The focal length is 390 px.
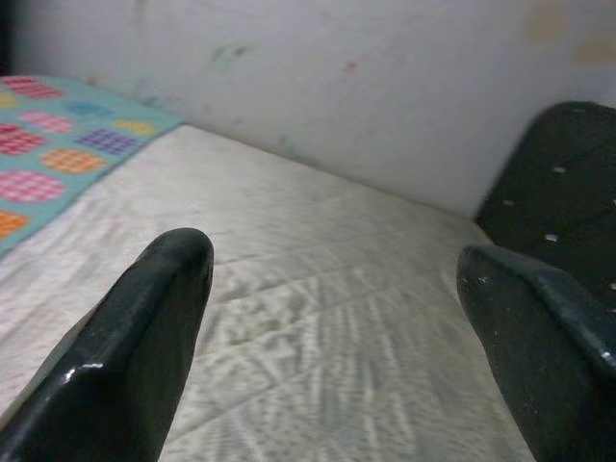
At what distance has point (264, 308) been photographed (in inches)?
28.70

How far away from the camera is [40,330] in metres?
0.536

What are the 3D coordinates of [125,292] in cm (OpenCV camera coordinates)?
(-3.3, 1.1, 6.8)

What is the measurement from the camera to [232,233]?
915 millimetres

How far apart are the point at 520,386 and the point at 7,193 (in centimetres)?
94.8

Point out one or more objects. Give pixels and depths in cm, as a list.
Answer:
- blanket [58,143]: 99.3 cm

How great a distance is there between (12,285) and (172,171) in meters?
0.558

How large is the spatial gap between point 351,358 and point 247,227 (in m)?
0.422

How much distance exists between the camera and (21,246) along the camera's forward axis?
2.163ft

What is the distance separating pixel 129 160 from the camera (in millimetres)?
1060

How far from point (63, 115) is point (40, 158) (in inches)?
11.31

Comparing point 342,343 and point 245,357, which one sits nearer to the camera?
point 245,357

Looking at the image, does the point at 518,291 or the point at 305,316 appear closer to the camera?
the point at 518,291

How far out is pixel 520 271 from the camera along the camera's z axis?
0.078 m

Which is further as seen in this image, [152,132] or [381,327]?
[152,132]

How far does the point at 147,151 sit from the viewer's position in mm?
1146

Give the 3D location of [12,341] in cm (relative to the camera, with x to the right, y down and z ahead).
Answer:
(-39.5, 14.6, 51.1)

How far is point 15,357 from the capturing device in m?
0.493
